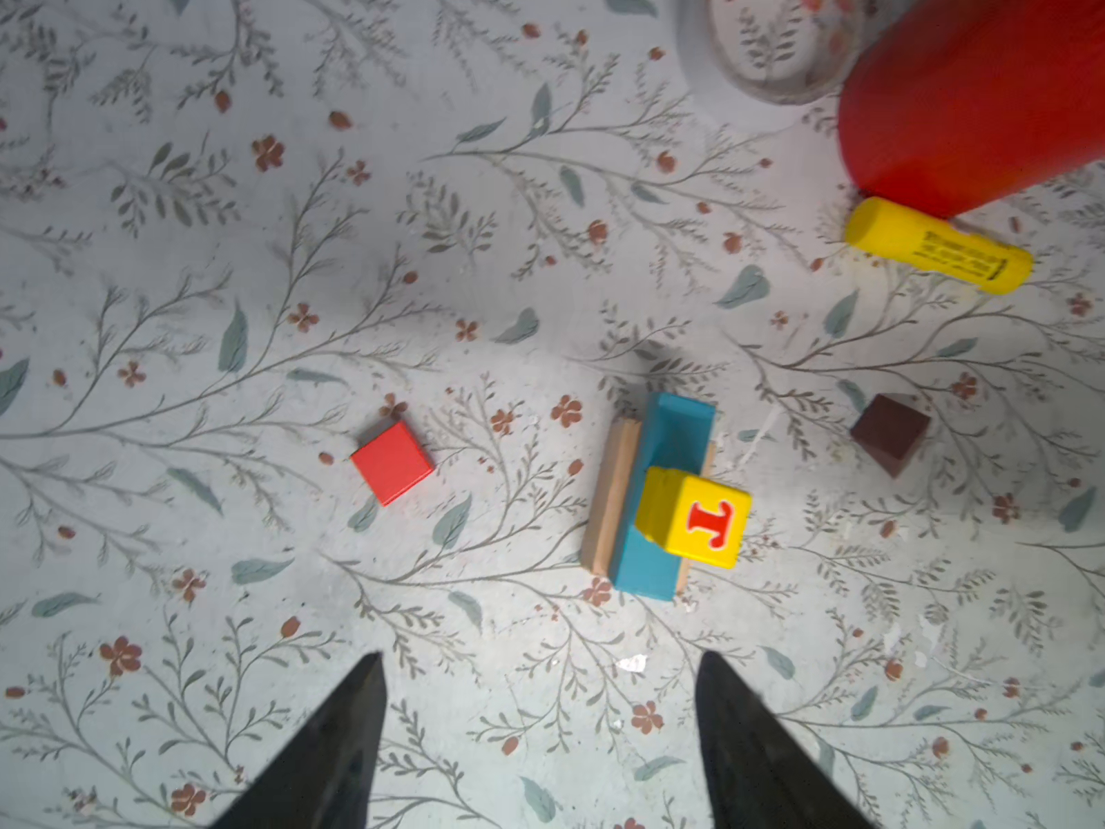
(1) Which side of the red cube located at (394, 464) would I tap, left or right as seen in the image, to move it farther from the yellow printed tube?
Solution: right
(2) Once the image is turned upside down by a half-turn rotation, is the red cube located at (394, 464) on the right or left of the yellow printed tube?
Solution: right
